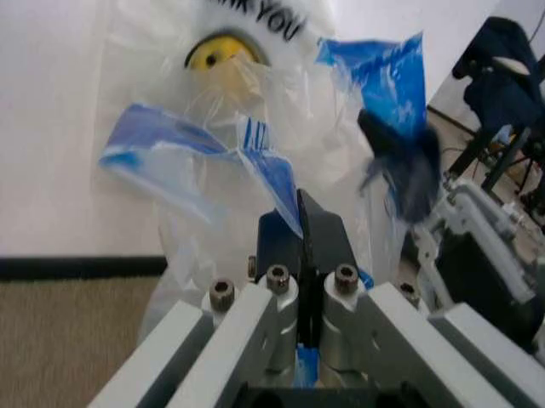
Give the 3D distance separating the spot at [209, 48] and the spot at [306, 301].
0.335 metres

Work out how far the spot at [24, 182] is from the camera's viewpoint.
0.401 metres

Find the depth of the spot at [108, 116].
0.362 metres

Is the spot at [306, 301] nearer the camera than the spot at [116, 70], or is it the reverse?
the spot at [306, 301]

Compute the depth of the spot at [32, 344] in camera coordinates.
0.468 metres

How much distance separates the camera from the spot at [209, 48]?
0.364 metres

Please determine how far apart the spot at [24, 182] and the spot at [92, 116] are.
0.144 metres

